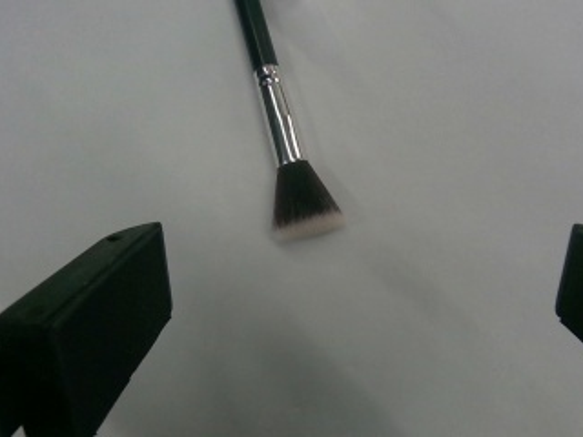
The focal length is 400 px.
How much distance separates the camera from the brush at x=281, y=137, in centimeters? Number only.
18.1
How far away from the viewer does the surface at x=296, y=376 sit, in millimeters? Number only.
168
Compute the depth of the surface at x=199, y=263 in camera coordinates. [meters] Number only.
0.178
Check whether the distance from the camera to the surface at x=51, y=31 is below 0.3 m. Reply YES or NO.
YES
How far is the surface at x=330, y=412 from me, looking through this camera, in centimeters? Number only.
16.4
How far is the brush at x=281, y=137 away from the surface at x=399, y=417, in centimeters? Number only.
13.1
